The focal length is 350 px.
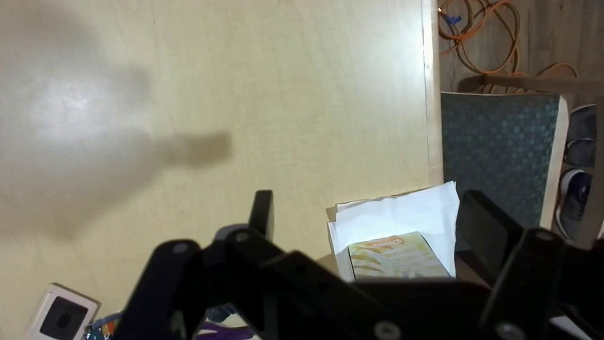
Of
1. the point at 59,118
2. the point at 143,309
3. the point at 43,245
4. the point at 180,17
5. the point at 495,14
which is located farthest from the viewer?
the point at 495,14

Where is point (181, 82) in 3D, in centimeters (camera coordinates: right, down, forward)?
(-16.3, -11.8, 46.2)

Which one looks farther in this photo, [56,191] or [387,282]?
[56,191]

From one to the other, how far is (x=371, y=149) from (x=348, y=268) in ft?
0.606

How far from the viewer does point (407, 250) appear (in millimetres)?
490

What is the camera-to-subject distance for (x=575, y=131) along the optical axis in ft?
4.234

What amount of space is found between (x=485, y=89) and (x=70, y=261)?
1.287 meters

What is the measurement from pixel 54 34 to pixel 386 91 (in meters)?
0.437

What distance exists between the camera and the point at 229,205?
51.3 cm

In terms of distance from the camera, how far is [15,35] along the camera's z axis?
0.440 meters

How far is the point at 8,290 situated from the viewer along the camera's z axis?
542 mm

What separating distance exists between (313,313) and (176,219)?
0.481m

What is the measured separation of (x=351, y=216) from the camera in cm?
51.5

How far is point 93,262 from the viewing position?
0.534 metres

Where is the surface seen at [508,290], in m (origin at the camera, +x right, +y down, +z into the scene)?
(0.049, 0.029, 0.083)

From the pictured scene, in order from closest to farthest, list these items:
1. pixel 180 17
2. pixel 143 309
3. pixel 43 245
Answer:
pixel 143 309 < pixel 180 17 < pixel 43 245

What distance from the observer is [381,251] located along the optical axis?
0.500 metres

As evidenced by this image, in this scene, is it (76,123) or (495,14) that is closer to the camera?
(76,123)

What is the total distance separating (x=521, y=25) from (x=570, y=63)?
0.786 feet

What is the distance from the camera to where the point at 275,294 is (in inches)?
3.62

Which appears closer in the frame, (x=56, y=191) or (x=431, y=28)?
(x=431, y=28)

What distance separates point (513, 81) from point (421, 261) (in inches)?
31.61

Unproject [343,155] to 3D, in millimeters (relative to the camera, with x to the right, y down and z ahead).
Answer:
(57, -22, 497)
